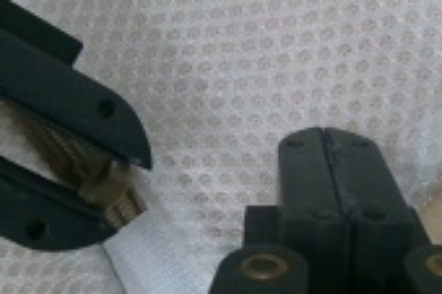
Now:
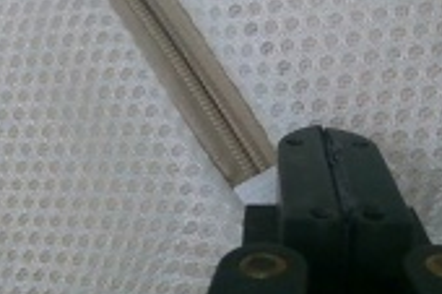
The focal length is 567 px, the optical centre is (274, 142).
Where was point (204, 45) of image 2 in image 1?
hidden
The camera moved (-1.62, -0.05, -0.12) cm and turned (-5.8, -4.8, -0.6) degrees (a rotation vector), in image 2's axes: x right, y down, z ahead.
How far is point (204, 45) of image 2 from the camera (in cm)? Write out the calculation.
In image 1: hidden, so can't triangulate
Depth by eye ≈ 12.1 cm
